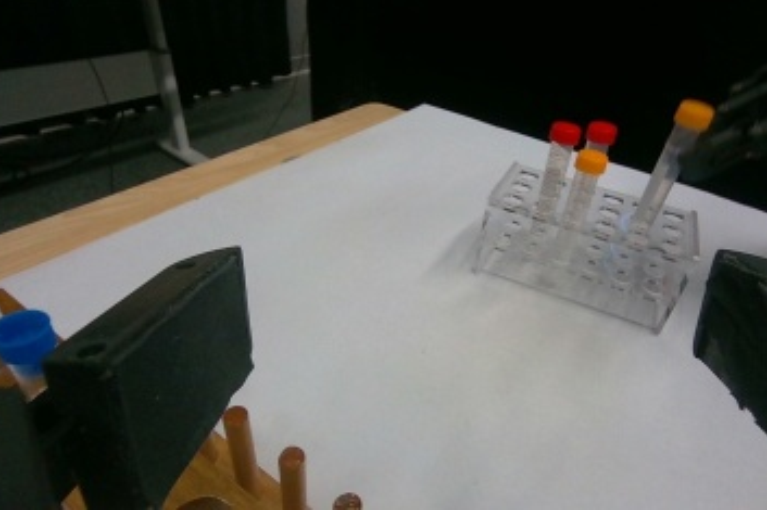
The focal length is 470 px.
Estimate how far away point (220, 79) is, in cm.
231.4
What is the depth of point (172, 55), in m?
2.085
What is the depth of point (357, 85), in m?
1.580
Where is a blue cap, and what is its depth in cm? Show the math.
Position in the image: (22, 337)
Opposite edges: (21, 311), (21, 363)
Size in the image = 363 - 311 = 52 px
Physical size: about 1.8 cm
Distance from the camera = focal length * physical size / size in the image = 470 * 1.8 / 52 = 16.3 cm
